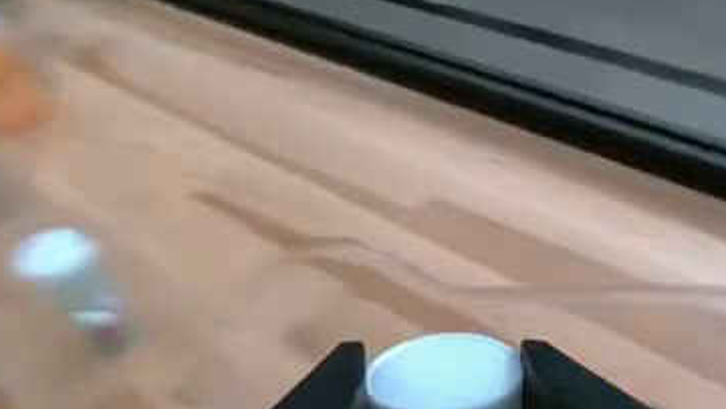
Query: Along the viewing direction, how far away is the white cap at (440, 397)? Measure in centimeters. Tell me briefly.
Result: About 8.9 centimetres from the camera.
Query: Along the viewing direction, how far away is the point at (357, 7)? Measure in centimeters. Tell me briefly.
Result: About 214.9 centimetres from the camera.
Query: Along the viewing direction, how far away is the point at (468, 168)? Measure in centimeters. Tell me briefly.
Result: About 35.9 centimetres from the camera.
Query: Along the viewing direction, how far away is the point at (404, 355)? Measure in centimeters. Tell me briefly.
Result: About 10.0 centimetres from the camera.
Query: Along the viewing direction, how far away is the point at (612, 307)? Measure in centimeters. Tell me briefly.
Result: About 27.9 centimetres from the camera.
